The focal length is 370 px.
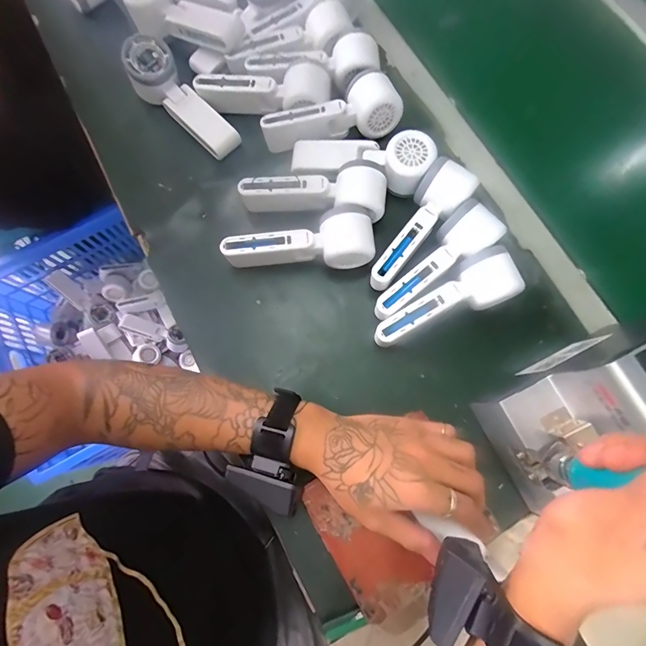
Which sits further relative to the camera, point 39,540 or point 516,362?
point 516,362

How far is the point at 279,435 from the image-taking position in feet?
1.03

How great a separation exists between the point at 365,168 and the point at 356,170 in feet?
0.04

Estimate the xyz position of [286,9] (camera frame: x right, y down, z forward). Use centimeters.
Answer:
(-4.6, -39.2, 46.0)

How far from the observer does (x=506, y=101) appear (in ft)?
3.25

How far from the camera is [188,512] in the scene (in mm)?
404

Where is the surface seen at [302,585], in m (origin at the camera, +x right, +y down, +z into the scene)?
(-0.020, 0.258, 0.362)

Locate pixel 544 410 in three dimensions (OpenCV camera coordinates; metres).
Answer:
(0.195, 0.077, 0.324)

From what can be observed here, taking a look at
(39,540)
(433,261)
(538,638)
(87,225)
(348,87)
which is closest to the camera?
(538,638)

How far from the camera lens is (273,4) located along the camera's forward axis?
45.8 centimetres

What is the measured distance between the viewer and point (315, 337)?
0.42m

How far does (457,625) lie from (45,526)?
0.978ft

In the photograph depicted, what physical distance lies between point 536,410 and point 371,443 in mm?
151

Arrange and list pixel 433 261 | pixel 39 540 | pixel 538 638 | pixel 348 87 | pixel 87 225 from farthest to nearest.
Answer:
pixel 87 225 > pixel 348 87 > pixel 433 261 > pixel 39 540 > pixel 538 638

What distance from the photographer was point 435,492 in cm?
28.8

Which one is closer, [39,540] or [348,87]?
[39,540]

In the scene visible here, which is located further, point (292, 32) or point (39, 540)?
point (292, 32)

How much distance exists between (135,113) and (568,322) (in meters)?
0.59

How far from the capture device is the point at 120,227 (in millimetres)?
836

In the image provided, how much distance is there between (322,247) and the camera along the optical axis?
1.326ft

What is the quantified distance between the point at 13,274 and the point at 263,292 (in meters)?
0.69

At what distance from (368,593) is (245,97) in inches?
21.14

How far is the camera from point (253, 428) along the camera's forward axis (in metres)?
0.32
